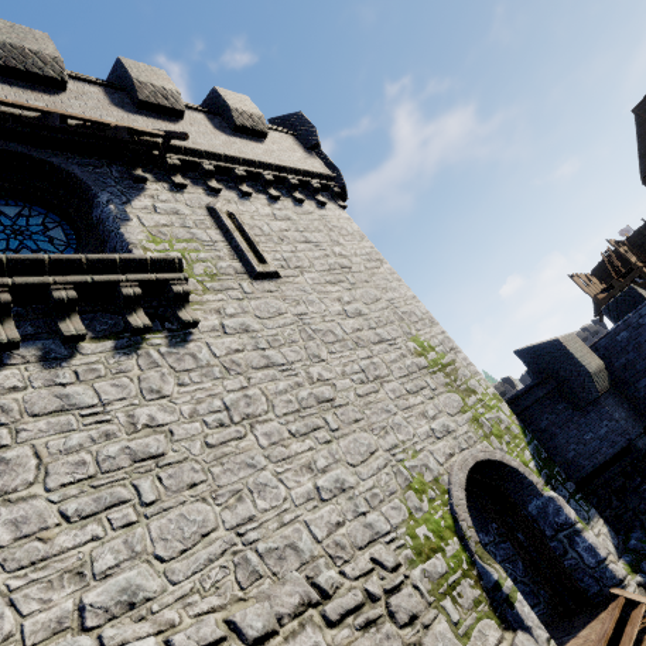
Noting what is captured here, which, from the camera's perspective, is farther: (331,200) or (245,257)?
(331,200)

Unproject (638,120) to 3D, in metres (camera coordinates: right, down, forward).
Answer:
(26.04, -16.70, 36.65)

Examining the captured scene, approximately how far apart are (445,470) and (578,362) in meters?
5.47

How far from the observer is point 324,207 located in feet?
48.5

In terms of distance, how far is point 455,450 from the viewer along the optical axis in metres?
9.71

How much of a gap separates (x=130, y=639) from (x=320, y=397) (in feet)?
15.8

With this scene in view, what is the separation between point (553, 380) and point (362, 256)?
6.45 m

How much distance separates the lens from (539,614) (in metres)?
10.4

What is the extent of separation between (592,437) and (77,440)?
1189cm

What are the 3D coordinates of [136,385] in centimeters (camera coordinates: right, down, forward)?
(-285, 95, 699)

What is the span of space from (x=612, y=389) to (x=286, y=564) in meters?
11.4

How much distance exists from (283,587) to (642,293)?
647 inches

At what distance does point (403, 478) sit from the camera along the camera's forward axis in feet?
27.6

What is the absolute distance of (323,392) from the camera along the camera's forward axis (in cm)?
890

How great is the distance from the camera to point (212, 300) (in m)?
9.12

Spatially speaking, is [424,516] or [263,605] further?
[424,516]

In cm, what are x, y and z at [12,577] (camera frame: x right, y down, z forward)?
(-322, 263, 478)

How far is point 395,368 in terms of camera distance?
10655 mm

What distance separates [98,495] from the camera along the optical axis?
5.70 metres

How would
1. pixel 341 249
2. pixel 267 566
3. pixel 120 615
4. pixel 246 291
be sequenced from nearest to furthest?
1. pixel 120 615
2. pixel 267 566
3. pixel 246 291
4. pixel 341 249

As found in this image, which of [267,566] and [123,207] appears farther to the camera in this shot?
[123,207]

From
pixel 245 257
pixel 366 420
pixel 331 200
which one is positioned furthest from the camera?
pixel 331 200

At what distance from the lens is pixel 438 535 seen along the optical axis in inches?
312
